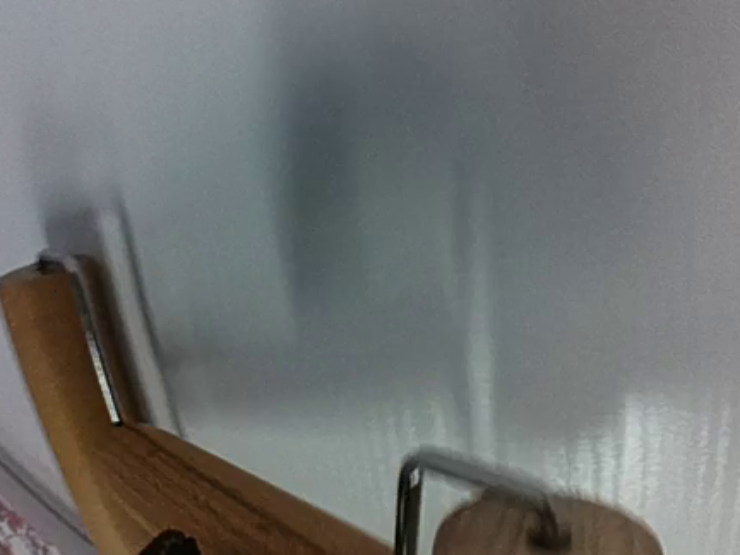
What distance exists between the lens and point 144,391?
0.565ft

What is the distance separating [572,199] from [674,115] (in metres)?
0.03

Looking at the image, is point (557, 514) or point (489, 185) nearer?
point (557, 514)

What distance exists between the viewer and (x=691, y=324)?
103mm

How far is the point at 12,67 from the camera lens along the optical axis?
0.15 meters

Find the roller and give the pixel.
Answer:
[244, 528]

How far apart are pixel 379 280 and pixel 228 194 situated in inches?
1.62

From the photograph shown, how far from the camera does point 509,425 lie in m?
0.13

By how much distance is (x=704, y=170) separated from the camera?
0.308ft

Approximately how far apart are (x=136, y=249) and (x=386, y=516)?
0.10 meters

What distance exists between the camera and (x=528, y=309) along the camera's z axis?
0.380ft

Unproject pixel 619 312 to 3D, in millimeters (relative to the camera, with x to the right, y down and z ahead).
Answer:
(49, 7, 109)

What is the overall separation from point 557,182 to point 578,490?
0.07 m

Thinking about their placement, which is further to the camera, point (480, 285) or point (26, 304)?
point (26, 304)

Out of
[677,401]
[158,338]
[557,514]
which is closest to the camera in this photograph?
[557,514]

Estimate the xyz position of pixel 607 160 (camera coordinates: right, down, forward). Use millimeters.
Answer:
(43, -21, 100)

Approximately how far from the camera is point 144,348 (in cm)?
16.5

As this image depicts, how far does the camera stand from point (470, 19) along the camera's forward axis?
10.1cm
